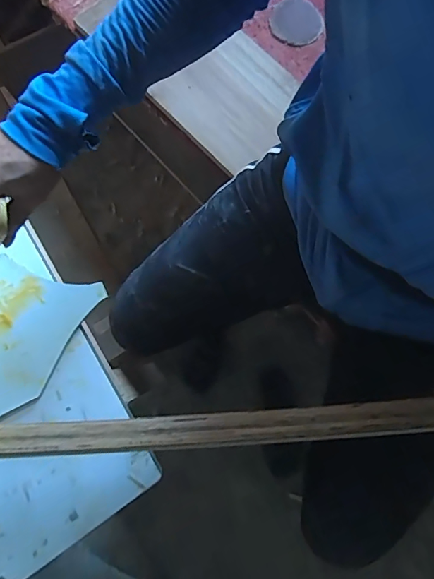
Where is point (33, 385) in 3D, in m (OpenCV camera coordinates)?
(-0.216, 0.104, 0.550)

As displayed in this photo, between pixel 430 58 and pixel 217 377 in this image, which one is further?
pixel 217 377

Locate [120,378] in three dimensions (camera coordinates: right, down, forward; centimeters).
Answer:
(-13.7, 11.3, 65.7)

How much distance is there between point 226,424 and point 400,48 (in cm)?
35.8

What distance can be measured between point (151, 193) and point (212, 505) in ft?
2.96

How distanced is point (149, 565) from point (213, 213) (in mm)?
1070

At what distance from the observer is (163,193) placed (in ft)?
4.57

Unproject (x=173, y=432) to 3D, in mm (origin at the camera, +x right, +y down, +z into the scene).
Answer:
(-42, 126, 452)

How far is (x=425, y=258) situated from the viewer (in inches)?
12.48

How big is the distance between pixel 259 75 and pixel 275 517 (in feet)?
3.77

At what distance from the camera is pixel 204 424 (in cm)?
45.4

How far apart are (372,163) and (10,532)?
54.4 cm

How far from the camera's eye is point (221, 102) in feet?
2.17

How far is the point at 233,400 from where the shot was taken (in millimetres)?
1198

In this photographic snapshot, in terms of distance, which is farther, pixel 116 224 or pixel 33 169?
pixel 116 224

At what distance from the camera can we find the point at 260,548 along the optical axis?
1.32 meters

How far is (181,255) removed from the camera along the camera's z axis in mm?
586

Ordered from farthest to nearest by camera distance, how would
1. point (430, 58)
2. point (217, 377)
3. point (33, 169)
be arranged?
1. point (217, 377)
2. point (33, 169)
3. point (430, 58)

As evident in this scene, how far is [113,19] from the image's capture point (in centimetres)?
36.1

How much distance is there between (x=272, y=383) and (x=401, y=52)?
3.482 ft

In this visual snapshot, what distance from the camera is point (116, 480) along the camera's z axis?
55.6 centimetres

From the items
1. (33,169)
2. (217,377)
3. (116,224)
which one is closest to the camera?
(33,169)
